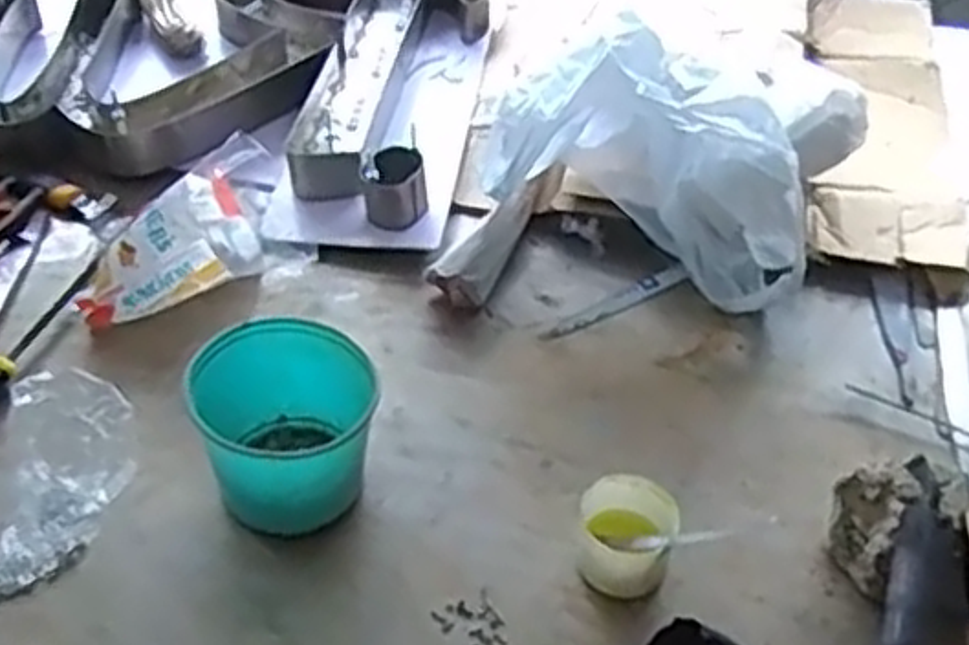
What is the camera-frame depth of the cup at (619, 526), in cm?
77.8
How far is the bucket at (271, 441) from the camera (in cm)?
81.4
